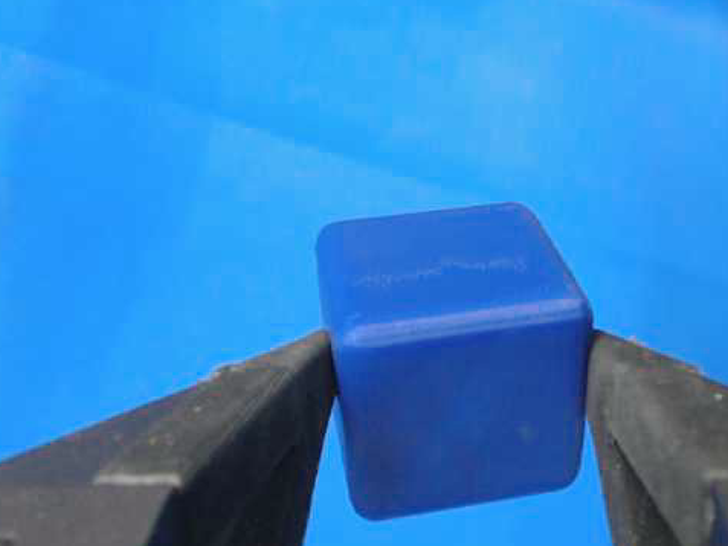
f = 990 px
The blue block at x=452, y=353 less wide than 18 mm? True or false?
false

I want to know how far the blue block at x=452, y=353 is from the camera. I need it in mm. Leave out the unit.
138

